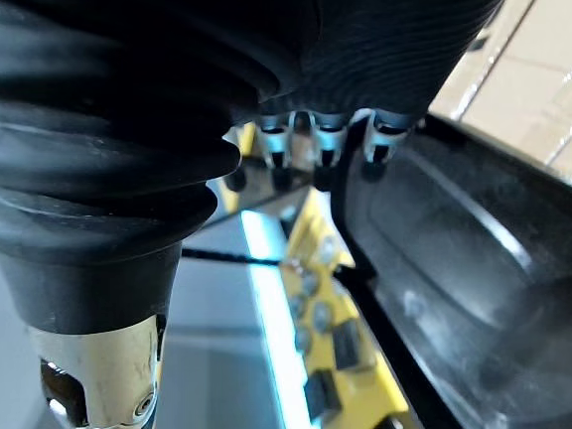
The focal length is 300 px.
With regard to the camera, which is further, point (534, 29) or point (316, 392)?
point (316, 392)

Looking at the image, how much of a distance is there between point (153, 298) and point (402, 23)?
7.7 centimetres

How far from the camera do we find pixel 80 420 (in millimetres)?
73

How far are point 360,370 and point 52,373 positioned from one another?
2.249 ft

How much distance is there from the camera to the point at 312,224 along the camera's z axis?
0.936 meters

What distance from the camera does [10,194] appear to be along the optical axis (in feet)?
0.168

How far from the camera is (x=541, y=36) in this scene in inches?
7.33

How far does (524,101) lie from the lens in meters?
0.189

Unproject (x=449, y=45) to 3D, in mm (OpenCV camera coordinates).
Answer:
(34, -35, 64)

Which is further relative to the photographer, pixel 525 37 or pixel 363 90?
pixel 525 37

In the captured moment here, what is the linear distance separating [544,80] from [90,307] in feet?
0.817

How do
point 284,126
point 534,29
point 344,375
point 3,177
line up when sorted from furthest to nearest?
point 344,375 → point 534,29 → point 284,126 → point 3,177

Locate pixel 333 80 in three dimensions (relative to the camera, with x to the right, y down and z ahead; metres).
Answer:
(0.012, -0.032, 0.074)

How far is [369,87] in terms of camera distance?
78mm

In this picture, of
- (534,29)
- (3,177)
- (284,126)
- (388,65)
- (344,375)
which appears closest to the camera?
(3,177)

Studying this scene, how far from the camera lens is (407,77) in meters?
0.075

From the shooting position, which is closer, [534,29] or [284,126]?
[284,126]

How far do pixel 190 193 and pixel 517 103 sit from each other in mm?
221

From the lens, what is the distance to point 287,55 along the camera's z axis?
0.054 meters

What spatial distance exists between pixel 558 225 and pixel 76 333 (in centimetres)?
21.3

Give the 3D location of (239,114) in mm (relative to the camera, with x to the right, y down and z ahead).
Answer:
(-9, -20, 62)

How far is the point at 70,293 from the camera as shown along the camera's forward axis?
5.8 cm

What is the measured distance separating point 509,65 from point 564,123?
0.201 ft
